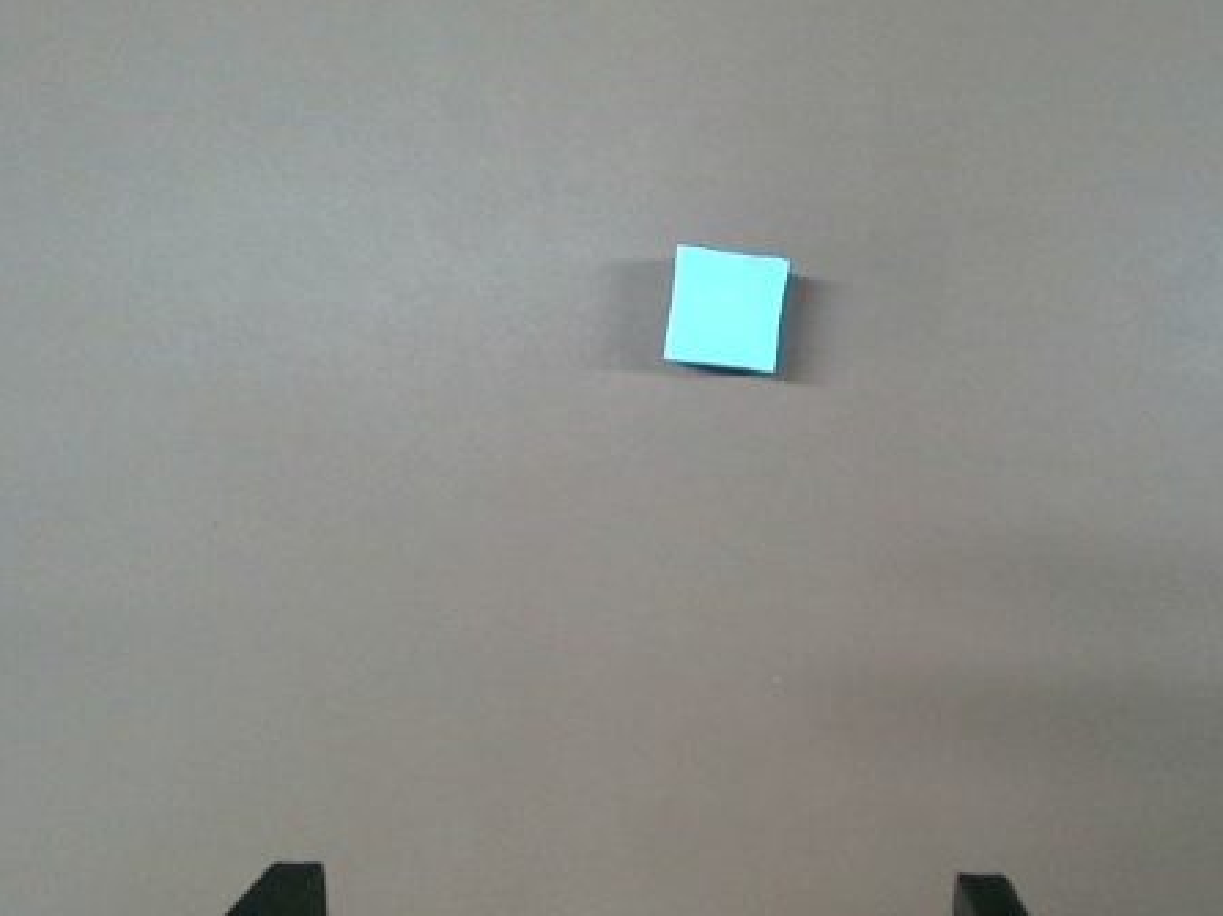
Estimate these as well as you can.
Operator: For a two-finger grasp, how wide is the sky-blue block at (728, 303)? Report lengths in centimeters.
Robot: 5.7 cm
